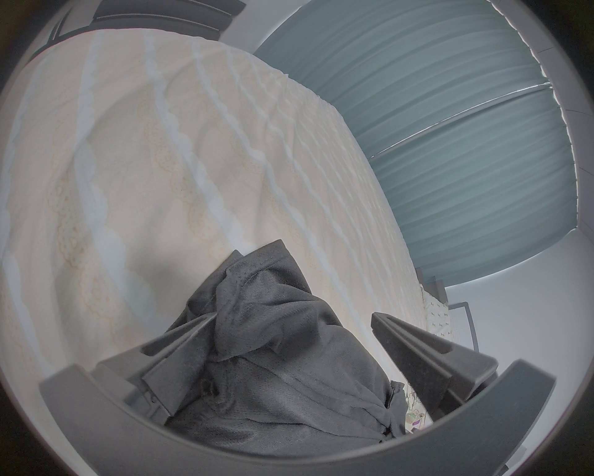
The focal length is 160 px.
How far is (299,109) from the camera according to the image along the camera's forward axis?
0.34 meters

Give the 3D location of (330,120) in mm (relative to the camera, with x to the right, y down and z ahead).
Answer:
(144, -498, 577)

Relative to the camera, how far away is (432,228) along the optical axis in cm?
124.5

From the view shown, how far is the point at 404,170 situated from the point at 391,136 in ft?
1.02

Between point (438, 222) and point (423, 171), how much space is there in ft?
1.62

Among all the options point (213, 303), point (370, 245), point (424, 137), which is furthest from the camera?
point (424, 137)

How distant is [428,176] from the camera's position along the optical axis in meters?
1.07

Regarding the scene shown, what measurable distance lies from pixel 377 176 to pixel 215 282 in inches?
59.79

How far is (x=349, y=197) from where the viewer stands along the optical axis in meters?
0.36

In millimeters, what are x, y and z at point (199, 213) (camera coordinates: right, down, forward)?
(-69, -17, 103)

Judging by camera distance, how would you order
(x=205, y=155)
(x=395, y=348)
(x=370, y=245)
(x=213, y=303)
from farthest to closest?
(x=370, y=245)
(x=205, y=155)
(x=213, y=303)
(x=395, y=348)

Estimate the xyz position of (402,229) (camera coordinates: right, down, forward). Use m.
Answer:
(1.038, -0.086, 1.399)

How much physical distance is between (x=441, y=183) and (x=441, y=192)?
86 mm

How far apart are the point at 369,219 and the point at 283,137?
31.7 centimetres

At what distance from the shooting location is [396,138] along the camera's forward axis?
105.7cm

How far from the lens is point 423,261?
1.46 metres

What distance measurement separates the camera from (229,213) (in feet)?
0.40

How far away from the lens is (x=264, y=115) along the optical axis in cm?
21.6

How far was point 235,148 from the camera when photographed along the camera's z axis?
14.9cm

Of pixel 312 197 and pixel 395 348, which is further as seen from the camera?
pixel 312 197

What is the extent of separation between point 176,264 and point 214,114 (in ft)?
0.56

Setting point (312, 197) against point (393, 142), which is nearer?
point (312, 197)

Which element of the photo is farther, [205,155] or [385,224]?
[385,224]
